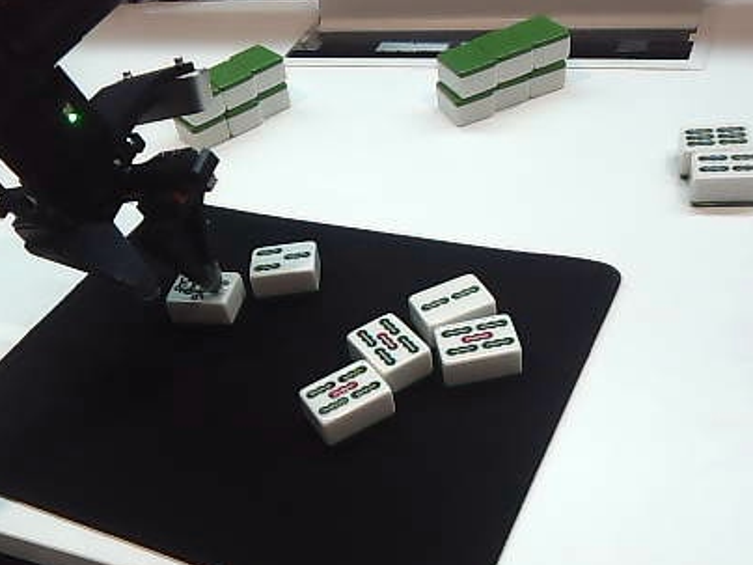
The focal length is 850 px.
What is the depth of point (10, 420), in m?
0.532
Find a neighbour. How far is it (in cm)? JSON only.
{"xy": [284, 265], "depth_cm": 55.7}
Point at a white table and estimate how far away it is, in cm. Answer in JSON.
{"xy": [735, 524], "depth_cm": 39.4}
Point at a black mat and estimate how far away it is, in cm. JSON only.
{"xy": [284, 452], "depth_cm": 47.3}
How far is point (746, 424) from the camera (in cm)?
43.4
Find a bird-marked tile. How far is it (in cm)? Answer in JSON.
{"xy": [205, 295], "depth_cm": 54.9}
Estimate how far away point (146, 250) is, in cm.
56.3
